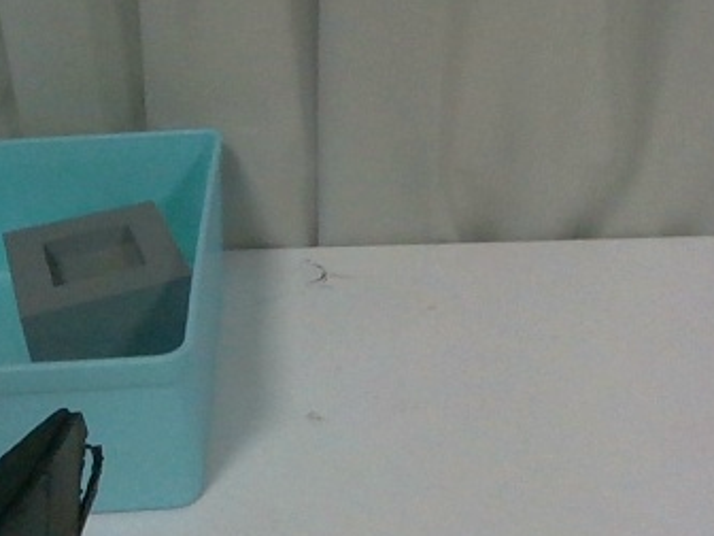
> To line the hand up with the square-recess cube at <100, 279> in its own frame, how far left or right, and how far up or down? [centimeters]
Move 12.8 centimeters to the left and 17.7 centimeters down.
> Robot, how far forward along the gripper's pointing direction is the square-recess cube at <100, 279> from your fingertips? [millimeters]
295 millimeters in the pointing direction.
